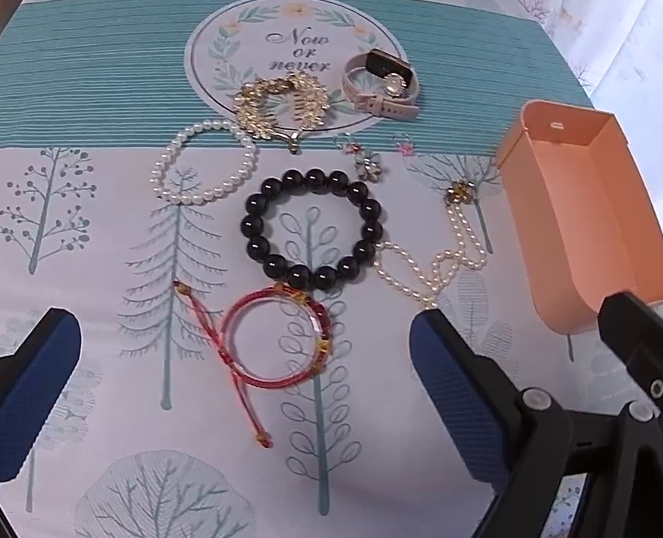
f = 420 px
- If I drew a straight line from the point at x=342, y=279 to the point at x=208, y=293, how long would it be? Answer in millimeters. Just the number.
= 81
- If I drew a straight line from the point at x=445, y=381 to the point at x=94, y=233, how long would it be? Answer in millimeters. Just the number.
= 234
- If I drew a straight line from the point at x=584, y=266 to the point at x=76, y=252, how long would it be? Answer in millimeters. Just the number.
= 369
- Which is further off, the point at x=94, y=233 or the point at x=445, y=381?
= point at x=94, y=233
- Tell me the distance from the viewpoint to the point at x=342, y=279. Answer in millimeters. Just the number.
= 258
